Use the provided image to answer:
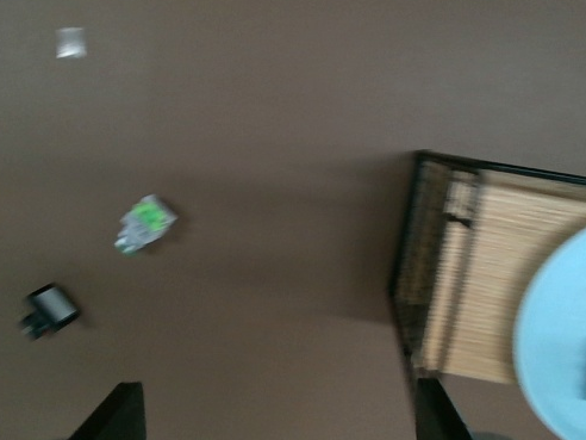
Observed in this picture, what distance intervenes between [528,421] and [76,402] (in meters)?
0.533

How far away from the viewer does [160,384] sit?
21.88 inches

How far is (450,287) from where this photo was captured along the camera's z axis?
0.324 m

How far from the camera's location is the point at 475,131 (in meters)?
0.456

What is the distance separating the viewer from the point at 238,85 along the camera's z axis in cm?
47.9

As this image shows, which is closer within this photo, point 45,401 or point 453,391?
point 453,391

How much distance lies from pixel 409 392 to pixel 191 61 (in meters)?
0.432

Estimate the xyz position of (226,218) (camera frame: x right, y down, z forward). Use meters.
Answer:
(-0.072, -0.001, 0.507)

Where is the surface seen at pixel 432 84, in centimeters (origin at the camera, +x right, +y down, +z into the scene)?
(14.0, -13.6, 45.3)

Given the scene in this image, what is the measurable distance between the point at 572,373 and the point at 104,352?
1.602ft

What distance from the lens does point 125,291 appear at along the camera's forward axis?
0.539m

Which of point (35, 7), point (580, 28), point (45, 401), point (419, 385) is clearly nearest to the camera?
point (419, 385)

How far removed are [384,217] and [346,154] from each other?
0.078 meters

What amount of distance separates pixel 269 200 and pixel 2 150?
308 millimetres

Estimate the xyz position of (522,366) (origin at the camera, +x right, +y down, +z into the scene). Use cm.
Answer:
(15.6, 9.9, 30.6)

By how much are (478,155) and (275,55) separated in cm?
23.0

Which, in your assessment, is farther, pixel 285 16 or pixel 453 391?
pixel 453 391

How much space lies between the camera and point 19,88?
20.15 inches

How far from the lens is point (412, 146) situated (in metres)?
0.467

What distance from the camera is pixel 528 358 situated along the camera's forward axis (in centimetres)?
30.9

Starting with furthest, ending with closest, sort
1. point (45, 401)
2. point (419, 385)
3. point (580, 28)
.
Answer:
point (45, 401) → point (580, 28) → point (419, 385)

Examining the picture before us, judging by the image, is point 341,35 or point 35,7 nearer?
point 341,35

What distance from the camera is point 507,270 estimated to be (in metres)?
0.313
